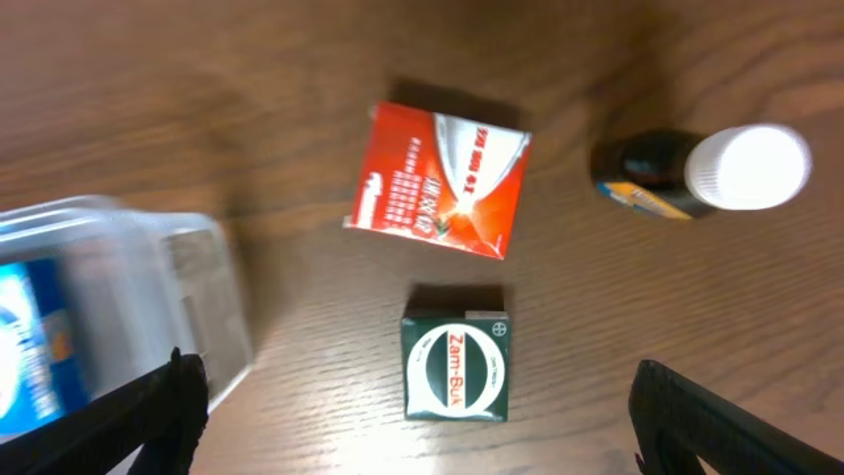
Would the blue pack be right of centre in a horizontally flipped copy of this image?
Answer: yes
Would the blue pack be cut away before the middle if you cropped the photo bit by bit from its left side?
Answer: yes
